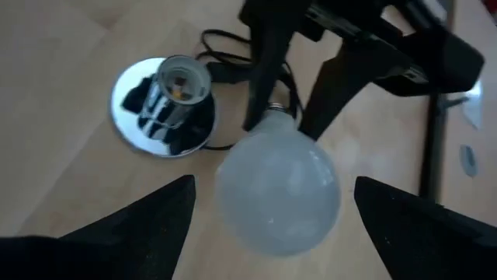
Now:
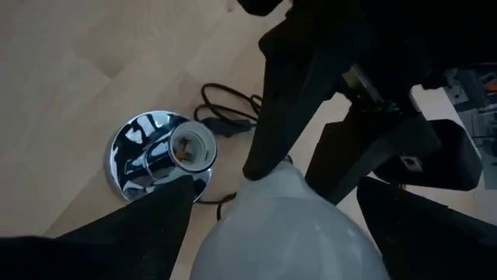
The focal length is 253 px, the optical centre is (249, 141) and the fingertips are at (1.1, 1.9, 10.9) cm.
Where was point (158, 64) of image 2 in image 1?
[155, 12]
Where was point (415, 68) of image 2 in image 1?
out of view
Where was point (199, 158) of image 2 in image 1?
[196, 94]
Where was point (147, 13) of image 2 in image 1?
out of view
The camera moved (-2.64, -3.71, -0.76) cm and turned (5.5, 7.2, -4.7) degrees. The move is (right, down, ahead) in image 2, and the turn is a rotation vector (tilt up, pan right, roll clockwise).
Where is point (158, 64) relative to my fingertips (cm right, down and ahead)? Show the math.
Same point in image 1: (155, 12)
Lens distortion: small
Corrected for the turn = (155, 12) rotated by (-5.5, -7.2, 4.7) degrees = (132, 27)
Parallax in y = 27 - 64 = -37 px
Pixels from centre = 27 - 141 = -114 px
Depth = (focal length × move down - pixels from centre × move ahead) / parallax = (253 × (-3.71) - (-114) × (-0.76)) / (-37) = (-938.63 - 86.64) / (-37) = -1025.27 / (-37) = 27.7 cm
Right of the camera = (x - centre x) × depth / focal length = (158 - 249) × 27.7 / 253 = -10.0 cm
Down from the camera = (y - centre y) × depth / focal length = (64 - 141) × 27.7 / 253 = -8.4 cm
From the fingertips = (right, down, depth) - fingertips = (-10.0, -8.4, 27.7) - (1.1, 1.9, 10.9) = (-11.1, -10.3, 16.8) cm
Is that point where the fingertips would close? no
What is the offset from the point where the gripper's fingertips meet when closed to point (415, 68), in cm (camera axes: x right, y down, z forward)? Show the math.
Same point in image 1: out of view, so can't triangulate
Depth ≈ 12.2 cm
Right of the camera ≈ 8.2 cm
Down from the camera ≈ -3.5 cm
From the fingertips = (right, down, depth) - fingertips = (8.2, -3.5, 12.2) - (1.1, 1.9, 10.9) = (7.1, -5.4, 1.3) cm
Is that point where the fingertips would close? no
